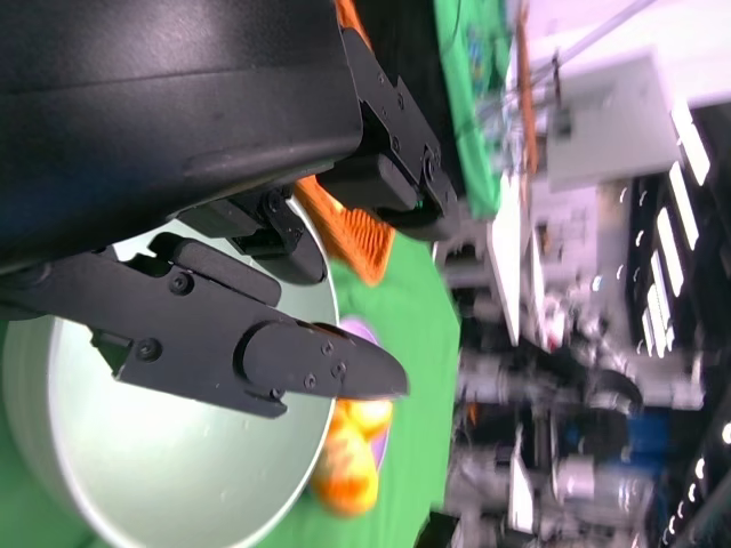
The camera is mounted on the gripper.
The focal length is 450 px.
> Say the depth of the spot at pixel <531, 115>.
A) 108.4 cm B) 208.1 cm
A
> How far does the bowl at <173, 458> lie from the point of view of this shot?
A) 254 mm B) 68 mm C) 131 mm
A
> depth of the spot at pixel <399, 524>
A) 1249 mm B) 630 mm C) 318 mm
B
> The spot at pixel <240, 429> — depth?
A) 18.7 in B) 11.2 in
B
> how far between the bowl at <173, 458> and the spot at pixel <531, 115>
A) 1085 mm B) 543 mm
A
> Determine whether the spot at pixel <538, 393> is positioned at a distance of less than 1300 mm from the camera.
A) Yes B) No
B
